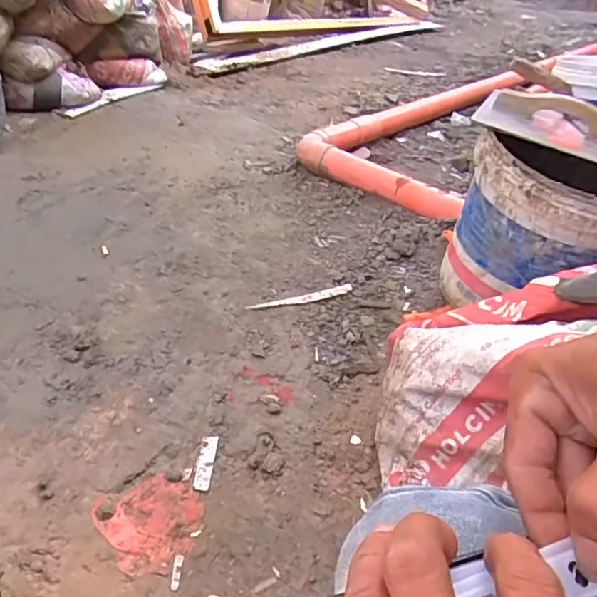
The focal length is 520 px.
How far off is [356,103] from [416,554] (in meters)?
2.291

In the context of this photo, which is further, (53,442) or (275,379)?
(275,379)

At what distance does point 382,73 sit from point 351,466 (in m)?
2.381

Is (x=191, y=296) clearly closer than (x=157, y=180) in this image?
Yes

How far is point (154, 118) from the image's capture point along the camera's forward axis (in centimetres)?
184.9

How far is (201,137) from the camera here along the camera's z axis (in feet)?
5.699

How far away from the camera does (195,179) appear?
145.6 centimetres

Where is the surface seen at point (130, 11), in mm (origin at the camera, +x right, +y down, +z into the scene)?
(-641, -1099, 1989)

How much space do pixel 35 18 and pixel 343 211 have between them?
4.143 ft

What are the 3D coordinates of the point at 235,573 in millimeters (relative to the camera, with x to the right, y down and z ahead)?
(-74, 322, 608)

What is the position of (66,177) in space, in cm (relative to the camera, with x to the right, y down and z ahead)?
(-61.6, -32.3, 138.3)

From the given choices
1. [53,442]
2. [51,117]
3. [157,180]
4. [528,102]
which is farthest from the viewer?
[51,117]

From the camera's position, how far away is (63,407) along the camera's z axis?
2.598 ft

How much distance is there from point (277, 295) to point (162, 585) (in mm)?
578

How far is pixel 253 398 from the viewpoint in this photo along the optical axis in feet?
2.753

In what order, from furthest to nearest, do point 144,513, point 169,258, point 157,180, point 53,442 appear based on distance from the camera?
point 157,180
point 169,258
point 53,442
point 144,513

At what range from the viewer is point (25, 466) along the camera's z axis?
710 millimetres

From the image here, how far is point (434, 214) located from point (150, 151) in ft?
2.879

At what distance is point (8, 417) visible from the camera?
2.536 feet

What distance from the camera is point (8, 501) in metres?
0.669

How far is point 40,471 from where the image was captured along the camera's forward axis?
707mm

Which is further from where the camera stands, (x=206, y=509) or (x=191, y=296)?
(x=191, y=296)

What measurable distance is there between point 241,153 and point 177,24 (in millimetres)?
1106
